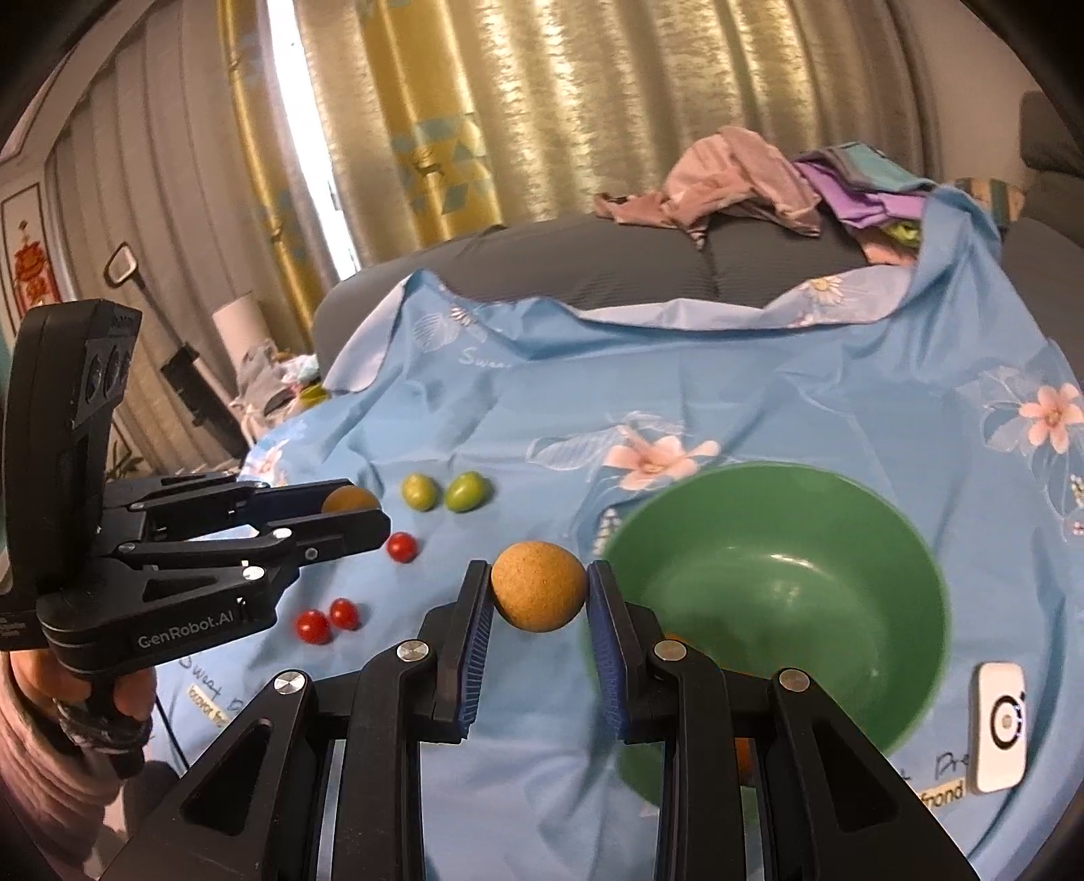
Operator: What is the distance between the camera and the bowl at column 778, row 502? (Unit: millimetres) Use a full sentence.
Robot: The estimated depth of the bowl at column 778, row 502 from the camera is 250 mm.
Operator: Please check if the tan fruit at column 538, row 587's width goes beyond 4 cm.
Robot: no
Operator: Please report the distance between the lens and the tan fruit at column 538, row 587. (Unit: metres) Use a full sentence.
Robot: The camera is separated from the tan fruit at column 538, row 587 by 0.105 m.
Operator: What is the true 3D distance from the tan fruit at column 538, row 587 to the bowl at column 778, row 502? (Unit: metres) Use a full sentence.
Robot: Measured in 3D, the distance from the tan fruit at column 538, row 587 to the bowl at column 778, row 502 is 0.218 m.
